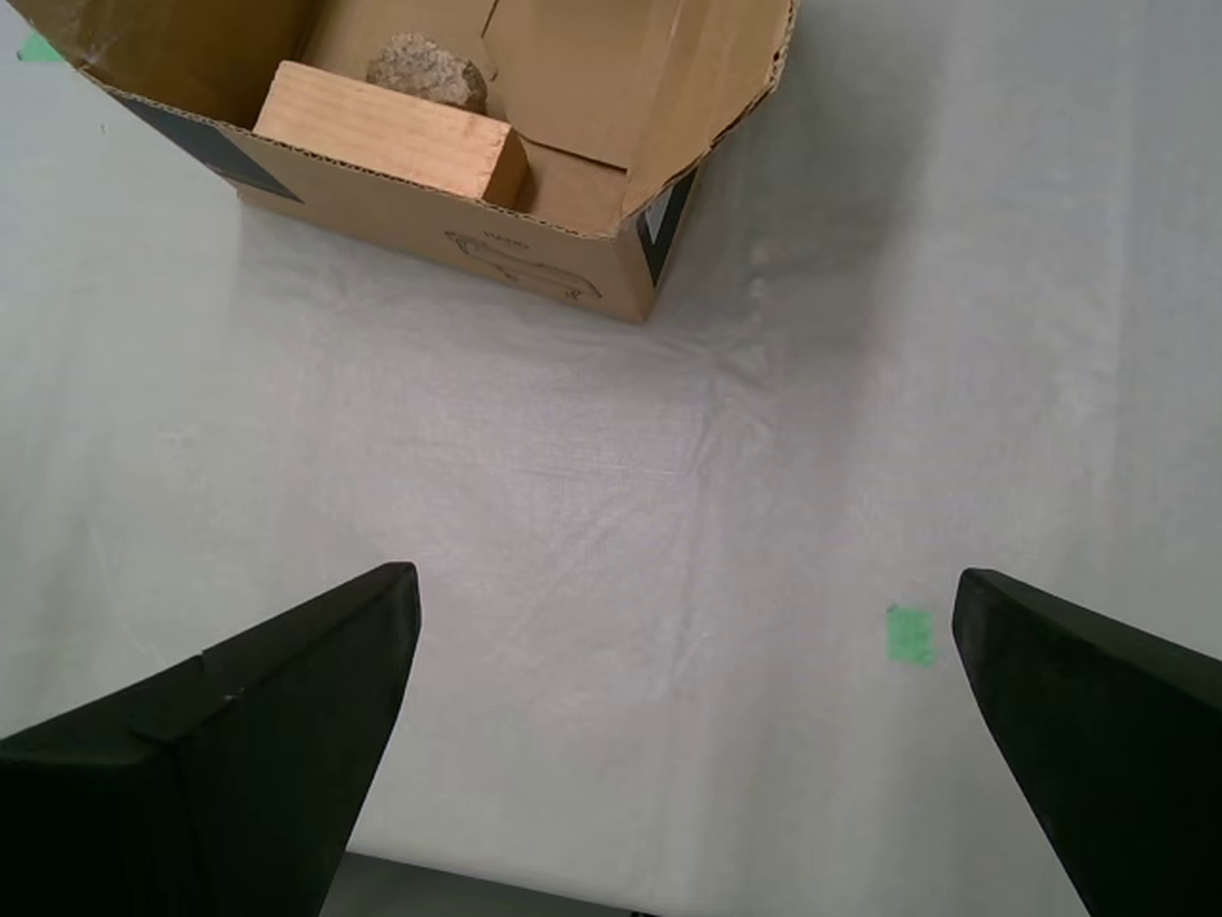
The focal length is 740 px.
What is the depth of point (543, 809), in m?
0.306
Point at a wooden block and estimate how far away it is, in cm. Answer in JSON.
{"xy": [392, 136], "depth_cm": 30.3}
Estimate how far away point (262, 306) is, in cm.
35.1
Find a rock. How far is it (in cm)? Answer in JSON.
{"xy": [428, 71], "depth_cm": 32.7}
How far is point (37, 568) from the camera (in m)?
0.346
